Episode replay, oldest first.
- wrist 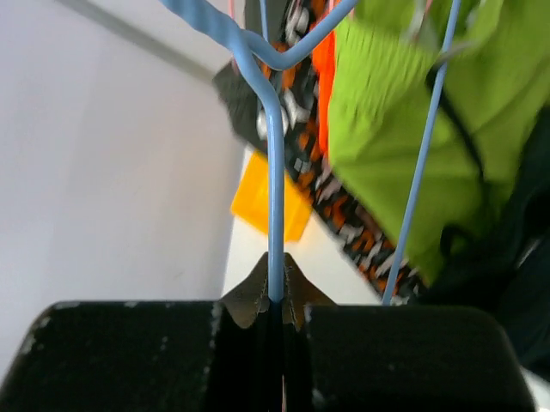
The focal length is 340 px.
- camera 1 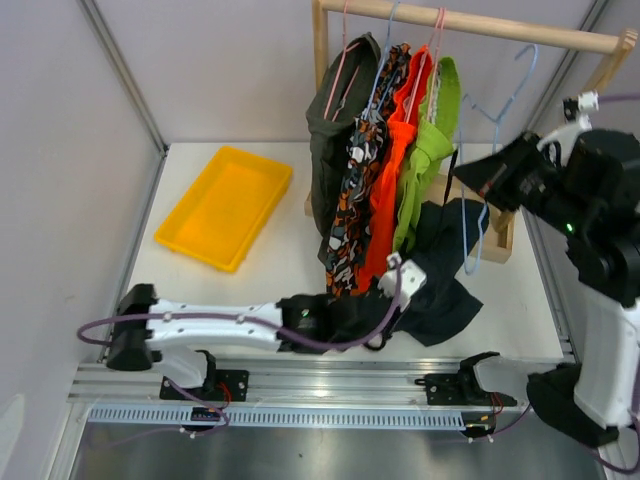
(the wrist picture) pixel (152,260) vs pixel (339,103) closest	Pixel (339,103)
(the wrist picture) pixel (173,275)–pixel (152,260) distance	7.6 cm
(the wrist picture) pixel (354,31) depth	20.5 cm
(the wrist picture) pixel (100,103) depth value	84.0 cm
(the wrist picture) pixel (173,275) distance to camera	96.5 cm
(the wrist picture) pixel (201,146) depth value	102.8 cm
